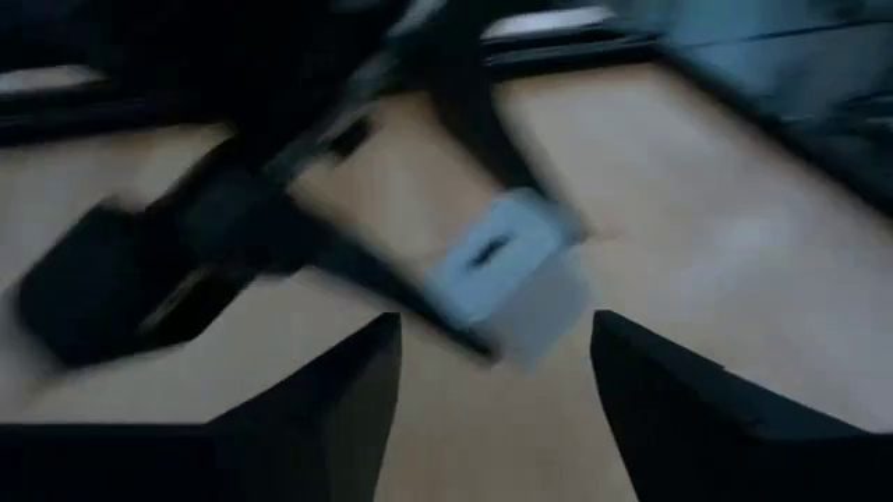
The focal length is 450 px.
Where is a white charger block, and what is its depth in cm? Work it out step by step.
Pixel: (507, 285)
Endpoints: (474, 328), (568, 226)
Size in the image = sqrt((568 - 474)^2 + (328 - 226)^2) = 139 px
Real size: about 3.8 cm
Depth = focal length * real size / size in the image = 450 * 3.8 / 139 = 12.3 cm
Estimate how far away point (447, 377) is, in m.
0.230
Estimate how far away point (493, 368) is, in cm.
23.3
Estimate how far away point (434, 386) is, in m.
0.226
